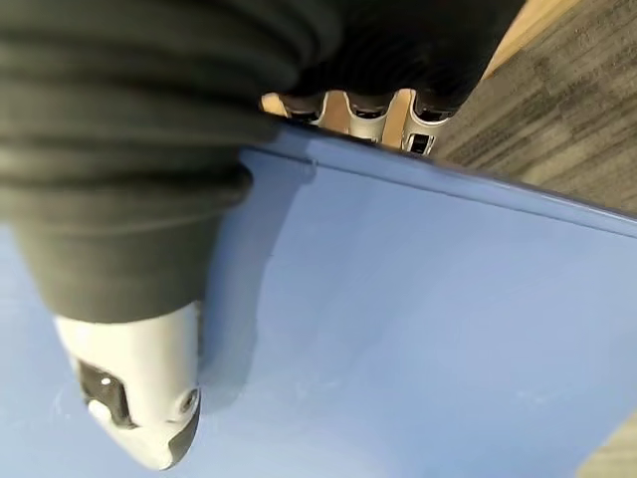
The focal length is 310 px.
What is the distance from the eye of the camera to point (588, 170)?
551 millimetres

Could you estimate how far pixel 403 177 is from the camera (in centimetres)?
8.3

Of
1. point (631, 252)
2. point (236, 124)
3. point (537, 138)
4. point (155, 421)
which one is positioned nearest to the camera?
point (236, 124)

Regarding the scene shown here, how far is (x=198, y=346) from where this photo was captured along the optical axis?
9.0 cm

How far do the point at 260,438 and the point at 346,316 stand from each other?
0.215ft

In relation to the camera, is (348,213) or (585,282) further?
(585,282)

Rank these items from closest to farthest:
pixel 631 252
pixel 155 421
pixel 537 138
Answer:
1. pixel 155 421
2. pixel 631 252
3. pixel 537 138

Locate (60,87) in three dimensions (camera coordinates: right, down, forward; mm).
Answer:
(-34, -23, 43)

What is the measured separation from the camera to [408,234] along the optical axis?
0.091 meters

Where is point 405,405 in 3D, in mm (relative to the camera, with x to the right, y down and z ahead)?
(41, 61, 126)

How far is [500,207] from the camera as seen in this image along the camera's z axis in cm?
9.2

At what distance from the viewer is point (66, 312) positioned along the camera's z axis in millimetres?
63

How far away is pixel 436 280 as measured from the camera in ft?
0.327

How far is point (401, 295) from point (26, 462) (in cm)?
15.6

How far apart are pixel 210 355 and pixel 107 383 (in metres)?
0.031

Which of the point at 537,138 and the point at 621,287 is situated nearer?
the point at 621,287

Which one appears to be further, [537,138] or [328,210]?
[537,138]

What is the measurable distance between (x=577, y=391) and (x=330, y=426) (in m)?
0.122

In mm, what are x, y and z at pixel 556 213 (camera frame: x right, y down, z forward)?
(78, -13, 96)

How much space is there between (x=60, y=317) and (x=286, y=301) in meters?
0.054

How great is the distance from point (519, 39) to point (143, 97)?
699mm

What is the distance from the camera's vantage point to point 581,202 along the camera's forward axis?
0.099 m

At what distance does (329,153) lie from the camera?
3.00 inches
